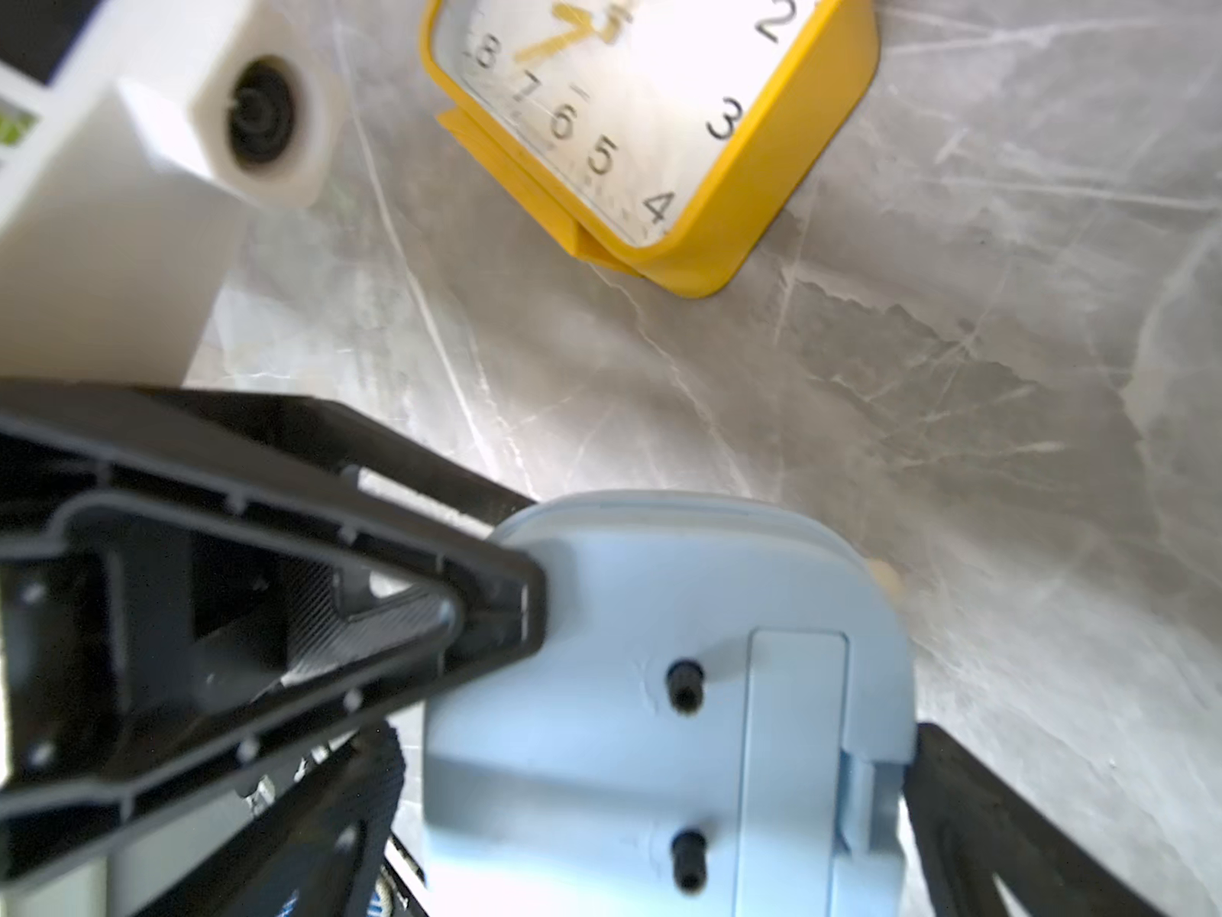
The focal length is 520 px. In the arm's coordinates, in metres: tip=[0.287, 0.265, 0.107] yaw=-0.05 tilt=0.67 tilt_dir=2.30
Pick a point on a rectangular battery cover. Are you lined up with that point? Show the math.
Rectangular battery cover: at (792, 763)
Going straight down, the gripper lands at: (650, 751)
Offset right in the picture ≈ 0.026 m
Offset up in the picture ≈ 0.003 m
Picture right, in the arm's axes = (cos(yaw), sin(yaw)) = (cos(-0.05), sin(-0.05)) = (0.999, -0.050)
Picture up, in the arm's axes = (-sin(yaw), cos(yaw)) = (0.050, 0.999)
Move = offset right × picture right + offset up × picture up = 0.026 × (0.999, -0.050) + 0.003 × (0.050, 0.999) = (0.026, 0.002) m
New position = tip + move = (0.287, 0.265) + (0.026, 0.002) = (0.313, 0.267) m
Distance to move = √(0.026² + 0.002²) = 0.026 m
Lined up (within 0.02 m)? 0.026 ≥ 0.02, so no
